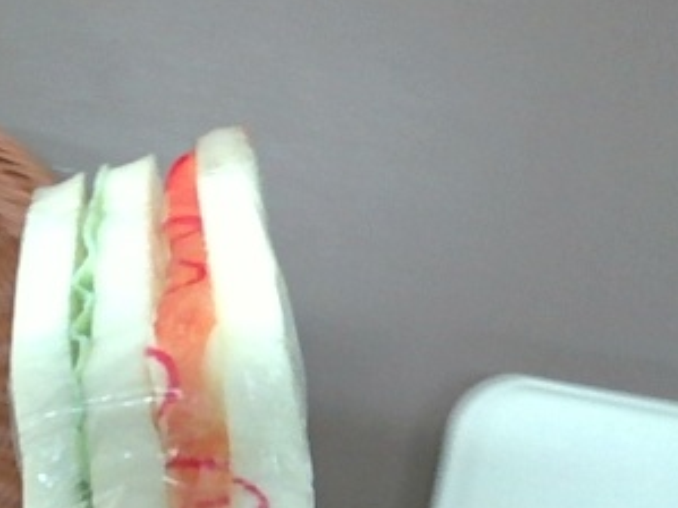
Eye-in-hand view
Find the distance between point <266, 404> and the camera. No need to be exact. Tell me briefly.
Roughly 0.14 metres.
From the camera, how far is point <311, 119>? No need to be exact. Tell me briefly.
0.45 metres from the camera.
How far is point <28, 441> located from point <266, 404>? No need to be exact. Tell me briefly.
Straight line: 0.04 metres.
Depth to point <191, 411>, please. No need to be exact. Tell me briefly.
Depth: 0.14 metres.
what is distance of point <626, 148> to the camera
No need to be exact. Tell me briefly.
0.46 metres, roughly.
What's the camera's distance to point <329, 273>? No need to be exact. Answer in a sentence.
It's roughly 0.45 metres from the lens.
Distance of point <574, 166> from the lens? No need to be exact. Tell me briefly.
Estimated at 0.46 metres.
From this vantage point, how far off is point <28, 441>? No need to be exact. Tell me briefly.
Close to 0.14 metres.
